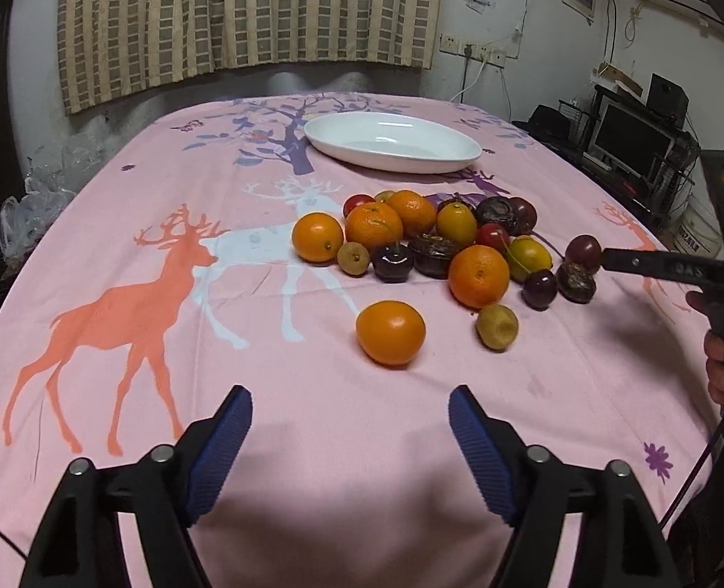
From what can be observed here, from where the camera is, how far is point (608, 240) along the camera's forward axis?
32.5cm

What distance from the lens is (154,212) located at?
0.271 metres

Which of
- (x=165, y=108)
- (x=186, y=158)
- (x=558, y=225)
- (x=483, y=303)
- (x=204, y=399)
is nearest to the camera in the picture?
(x=204, y=399)

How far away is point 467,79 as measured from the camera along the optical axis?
110.3cm

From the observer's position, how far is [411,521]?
11.2cm

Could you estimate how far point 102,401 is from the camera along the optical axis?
134mm

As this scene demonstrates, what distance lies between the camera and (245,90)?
94.9 centimetres

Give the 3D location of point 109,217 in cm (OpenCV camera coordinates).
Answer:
(-27.8, -8.9, 26.0)

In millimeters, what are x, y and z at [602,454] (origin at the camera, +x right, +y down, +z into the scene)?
(141, 90, 125)

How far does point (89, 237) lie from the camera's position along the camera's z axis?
0.768ft

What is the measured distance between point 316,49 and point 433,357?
1129 mm

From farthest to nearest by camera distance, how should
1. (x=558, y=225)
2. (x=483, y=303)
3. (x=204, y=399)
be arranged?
(x=558, y=225)
(x=483, y=303)
(x=204, y=399)

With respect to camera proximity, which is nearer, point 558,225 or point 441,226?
point 441,226

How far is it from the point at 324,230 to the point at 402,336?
10.1 cm

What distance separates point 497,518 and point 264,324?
17.1cm

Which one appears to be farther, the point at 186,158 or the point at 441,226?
the point at 186,158

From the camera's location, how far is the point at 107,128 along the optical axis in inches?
32.25

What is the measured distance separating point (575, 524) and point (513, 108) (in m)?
1.645

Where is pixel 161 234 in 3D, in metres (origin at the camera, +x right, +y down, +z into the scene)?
(-0.185, -0.058, 0.246)

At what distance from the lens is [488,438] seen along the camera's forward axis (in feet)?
0.256

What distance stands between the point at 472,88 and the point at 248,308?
1.441 m

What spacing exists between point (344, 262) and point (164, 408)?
0.152 meters

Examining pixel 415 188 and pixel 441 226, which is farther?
pixel 415 188
